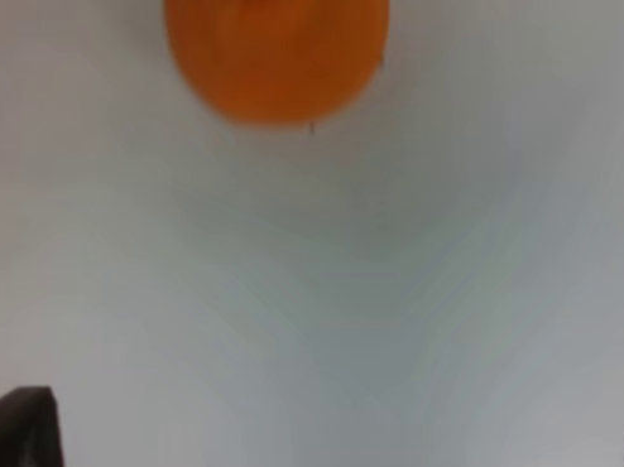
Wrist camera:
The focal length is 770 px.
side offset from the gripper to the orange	left: 13 mm
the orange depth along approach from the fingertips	168 mm
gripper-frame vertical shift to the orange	up: 41 mm
